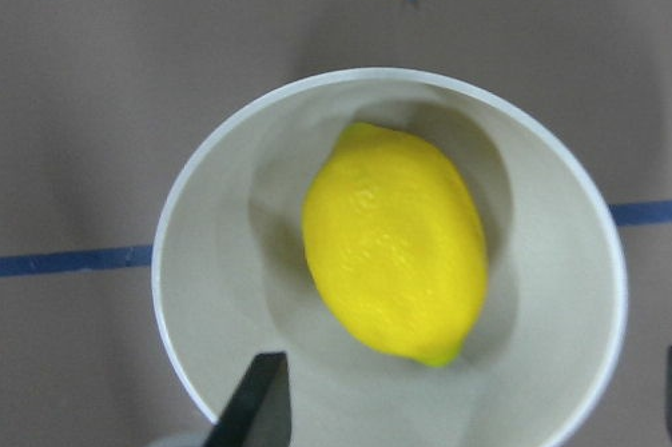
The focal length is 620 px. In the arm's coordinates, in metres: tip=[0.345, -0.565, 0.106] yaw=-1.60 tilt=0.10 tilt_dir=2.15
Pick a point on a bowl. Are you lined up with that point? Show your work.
Bowl: at (233, 290)
Going straight down, the gripper lands at: (474, 284)
Offset right in the picture: about -0.089 m
Offset up in the picture: about -0.008 m
Picture right, in the arm's axes = (cos(yaw), sin(yaw)) = (cos(-1.60), sin(-1.60)) = (-0.029, -1.000)
Picture up, in the arm's axes = (-sin(yaw), cos(yaw)) = (1.000, -0.029)
Move = offset right * picture right + offset up * picture up = -0.089 * (-0.029, -1.000) + (-0.008) * (1.000, -0.029) = (-0.005, 0.089) m
Goal = tip + move = (0.345, -0.565) + (-0.005, 0.089) = (0.340, -0.476) m
Length of the move = sqrt((-0.005)^2 + 0.089^2) = 0.089 m
Lined up (within 0.02 m)? 0.089 >= 0.02, so no
